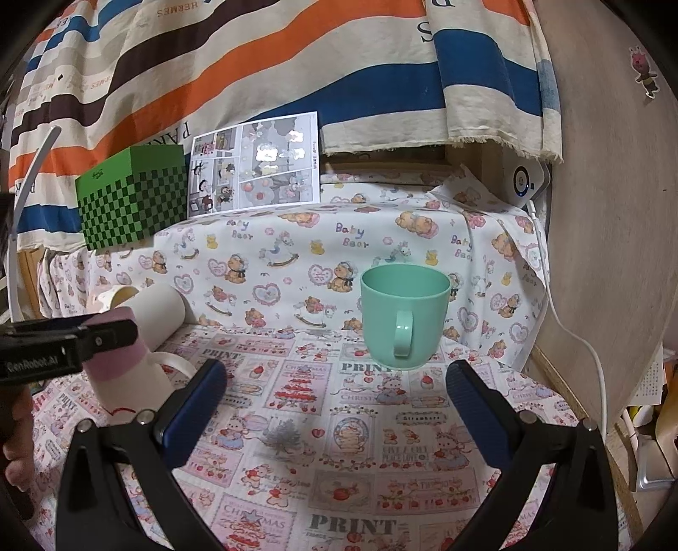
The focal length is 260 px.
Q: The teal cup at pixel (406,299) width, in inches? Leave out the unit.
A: 3.2
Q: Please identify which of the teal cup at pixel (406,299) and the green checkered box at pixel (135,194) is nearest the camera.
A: teal cup
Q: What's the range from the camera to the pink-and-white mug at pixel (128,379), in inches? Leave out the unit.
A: 5.4
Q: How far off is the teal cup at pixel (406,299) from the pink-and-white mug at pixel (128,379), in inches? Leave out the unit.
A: 9.0
